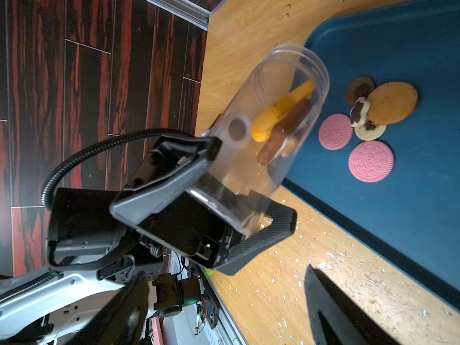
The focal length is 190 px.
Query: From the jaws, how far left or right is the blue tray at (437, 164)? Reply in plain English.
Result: The arm's lateral step to align the jaws with the blue tray at (437, 164) is 18.7 cm right.
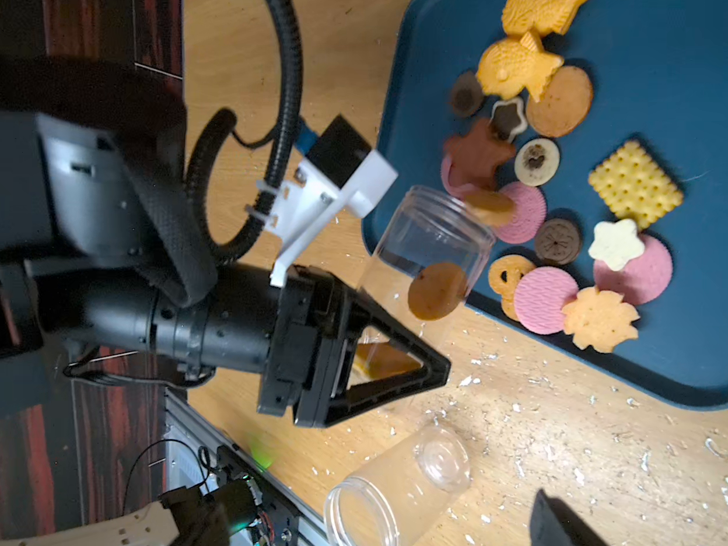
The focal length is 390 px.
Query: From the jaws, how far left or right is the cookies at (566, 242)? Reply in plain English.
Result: The arm's lateral step to align the jaws with the cookies at (566, 242) is 12.8 cm right.
